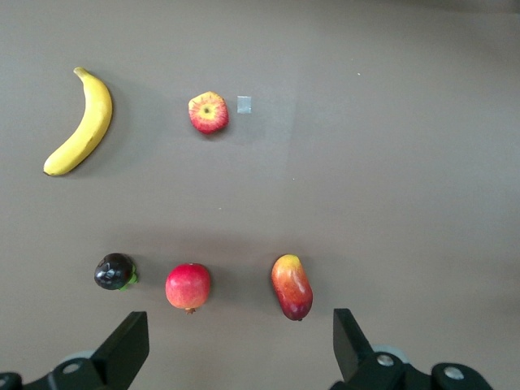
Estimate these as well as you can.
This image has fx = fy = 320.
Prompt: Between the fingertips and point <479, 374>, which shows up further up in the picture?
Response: In the picture, the fingertips appear further up.

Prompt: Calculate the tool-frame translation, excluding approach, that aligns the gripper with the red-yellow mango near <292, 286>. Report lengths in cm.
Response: The sideways and vertical offset from the gripper's axis to the red-yellow mango near <292, 286> is 6.1 centimeters to the right and 12.6 centimeters down.

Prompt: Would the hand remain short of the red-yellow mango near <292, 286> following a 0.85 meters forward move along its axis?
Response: No

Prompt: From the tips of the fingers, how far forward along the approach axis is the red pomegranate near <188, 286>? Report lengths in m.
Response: About 0.352 meters along the axis.

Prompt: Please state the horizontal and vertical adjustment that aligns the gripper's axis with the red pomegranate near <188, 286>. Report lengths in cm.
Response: The sideways and vertical offset from the gripper's axis to the red pomegranate near <188, 286> is 11.5 centimeters to the left and 11.6 centimeters down.

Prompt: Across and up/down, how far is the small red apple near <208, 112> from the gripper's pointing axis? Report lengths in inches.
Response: Aligning the claw with the small red apple near <208, 112> in the gripper's own frame takes 3.0 inches to the left and 6.7 inches up.

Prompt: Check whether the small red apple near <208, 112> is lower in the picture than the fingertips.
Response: No.

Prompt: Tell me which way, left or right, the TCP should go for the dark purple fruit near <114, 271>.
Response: Looks like left.

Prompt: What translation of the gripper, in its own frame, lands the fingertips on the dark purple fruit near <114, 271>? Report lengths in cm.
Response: Using the gripper's own axes, the move from the fingertips to the dark purple fruit near <114, 271> is 24.0 centimeters to the left, 9.3 centimeters down and 35.6 centimeters forward.

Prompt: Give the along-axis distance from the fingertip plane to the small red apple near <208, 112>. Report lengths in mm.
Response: The small red apple near <208, 112> is 355 millimeters ahead.

